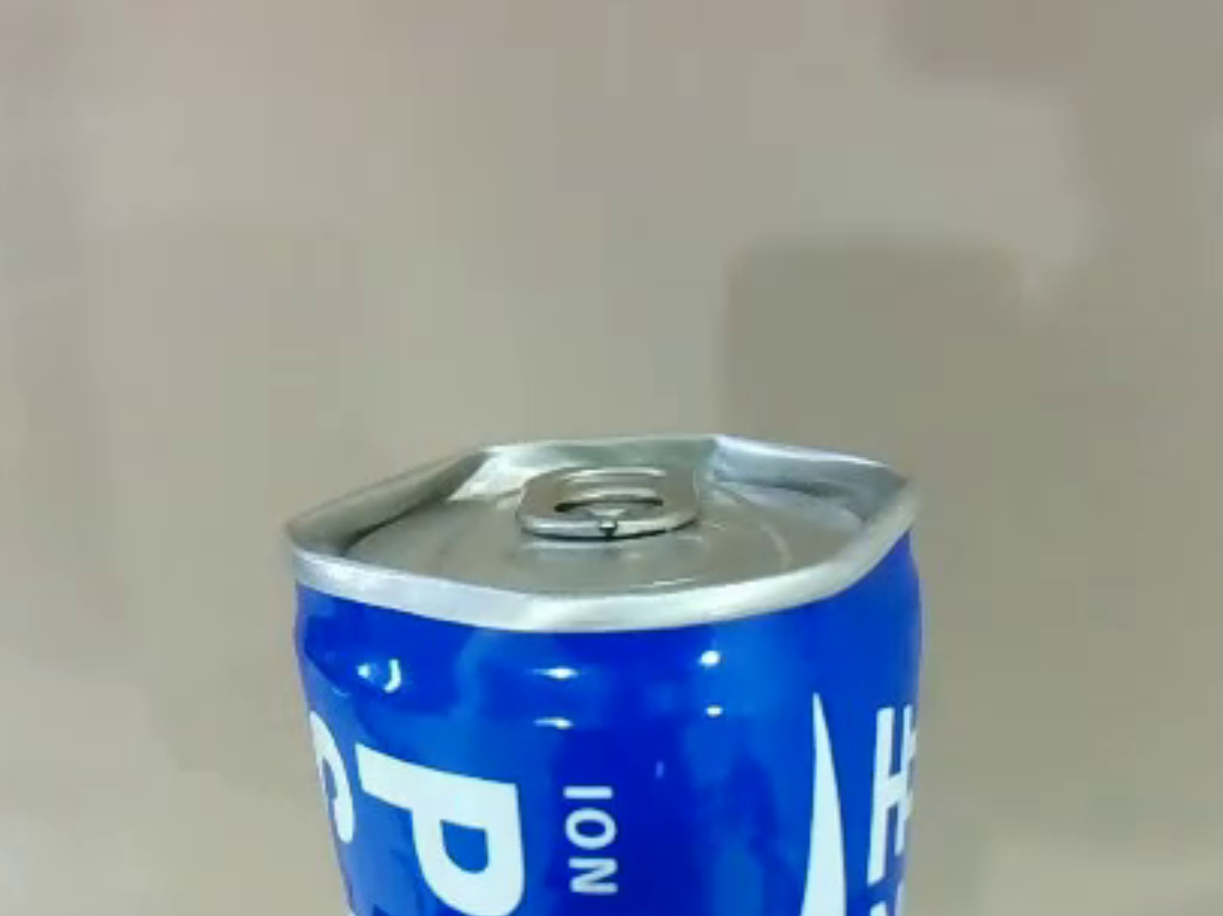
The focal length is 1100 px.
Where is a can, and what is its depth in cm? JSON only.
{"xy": [616, 667], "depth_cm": 7.5}
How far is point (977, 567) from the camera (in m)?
0.197
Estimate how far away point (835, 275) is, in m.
0.184
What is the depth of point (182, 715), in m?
0.284
